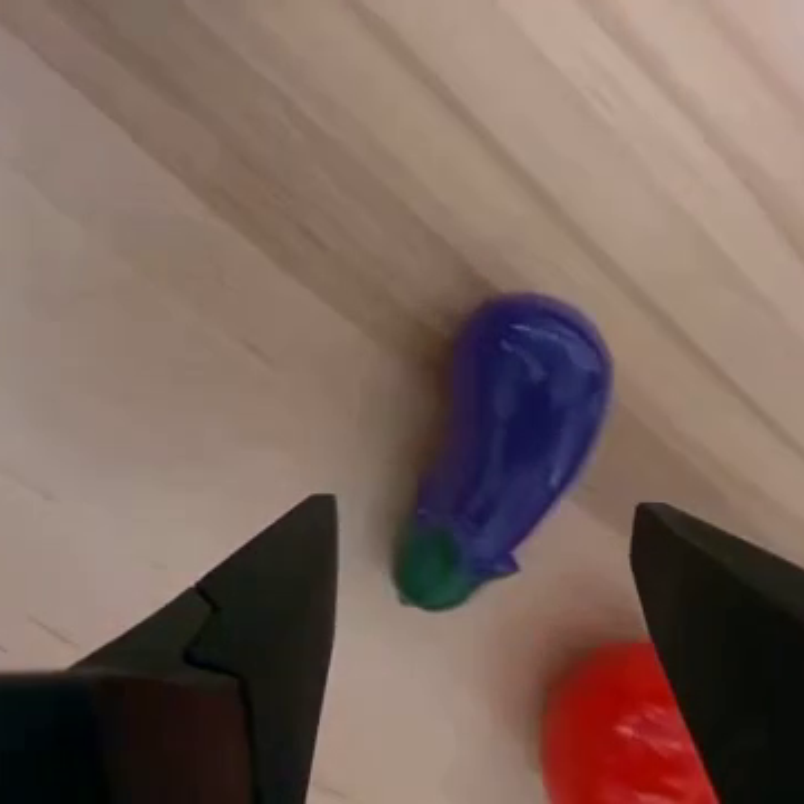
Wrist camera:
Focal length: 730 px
### How far off are the gripper fingertips from the red ball? Use a full sentence.
The Euclidean distance from the gripper fingertips to the red ball is 9.2 centimeters.

